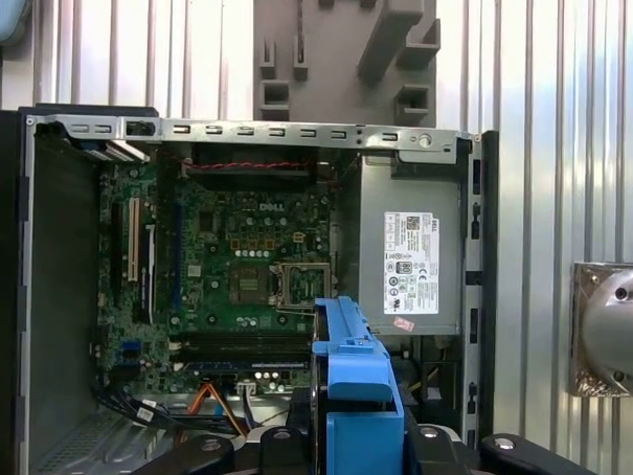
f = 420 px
The direct distance between the surface at [53, 232] and the surface at [90, 137] works out to 105 mm.
From the camera's viewpoint, the closer of the surface at [8, 186] and the surface at [255, 264] is the surface at [8, 186].
The surface at [135, 50] appears at a camera distance of 464 mm.
As far as I can tell, the surface at [65, 448] is 352 mm from the camera.
Between the surface at [17, 207] and the surface at [53, 232], the greater distance from the camera belongs to the surface at [53, 232].
Seen from the camera, the surface at [90, 137] lies at a depth of 287 mm.
The 3D distance between the surface at [17, 207] and the surface at [135, 50] comes to 260 mm.
